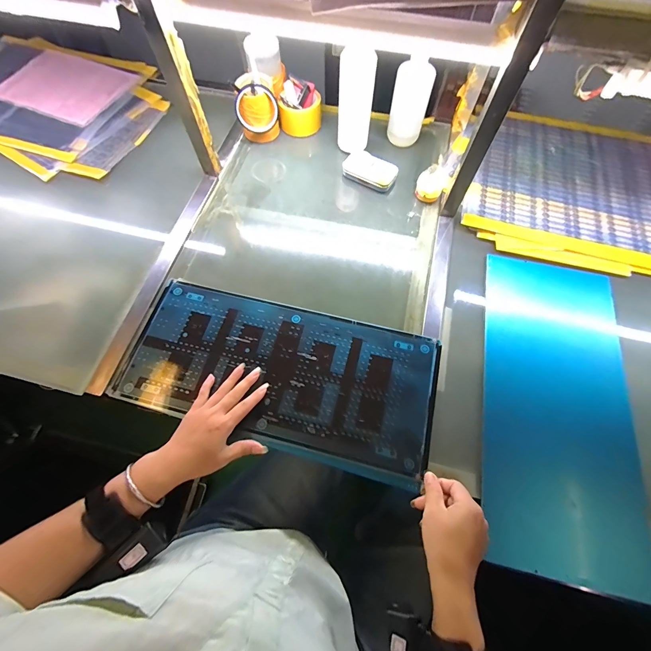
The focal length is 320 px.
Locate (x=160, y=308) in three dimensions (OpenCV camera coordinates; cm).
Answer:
(-28.6, -2.9, 54.7)

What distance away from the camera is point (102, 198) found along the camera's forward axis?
2.431ft

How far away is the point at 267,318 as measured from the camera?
0.541 m

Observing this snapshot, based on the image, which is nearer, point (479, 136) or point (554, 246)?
point (479, 136)

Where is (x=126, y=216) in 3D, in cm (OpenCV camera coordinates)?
(-50.9, -28.1, 80.9)

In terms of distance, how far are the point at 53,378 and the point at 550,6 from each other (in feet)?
2.716

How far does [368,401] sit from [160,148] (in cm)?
71.9

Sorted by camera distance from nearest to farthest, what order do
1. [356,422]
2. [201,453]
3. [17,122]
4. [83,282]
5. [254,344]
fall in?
[201,453] < [356,422] < [254,344] < [83,282] < [17,122]

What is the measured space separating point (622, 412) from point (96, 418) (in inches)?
51.15

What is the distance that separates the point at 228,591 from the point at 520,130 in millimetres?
975

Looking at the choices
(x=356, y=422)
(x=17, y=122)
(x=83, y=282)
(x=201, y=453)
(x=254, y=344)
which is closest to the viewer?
(x=201, y=453)

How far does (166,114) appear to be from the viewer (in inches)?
29.31

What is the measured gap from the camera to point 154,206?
808 mm

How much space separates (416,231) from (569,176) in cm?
37.0

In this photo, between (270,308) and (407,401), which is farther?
(270,308)

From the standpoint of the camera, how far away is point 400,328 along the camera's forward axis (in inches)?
21.44

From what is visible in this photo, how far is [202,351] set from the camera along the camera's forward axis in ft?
1.702

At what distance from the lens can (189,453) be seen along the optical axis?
15.98 inches

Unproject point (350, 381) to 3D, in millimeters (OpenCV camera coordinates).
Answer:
(39, 89, 500)

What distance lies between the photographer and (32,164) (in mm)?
691

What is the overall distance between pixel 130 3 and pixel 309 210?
0.380 m

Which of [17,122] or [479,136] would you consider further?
[17,122]

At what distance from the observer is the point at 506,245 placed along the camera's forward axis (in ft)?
1.991
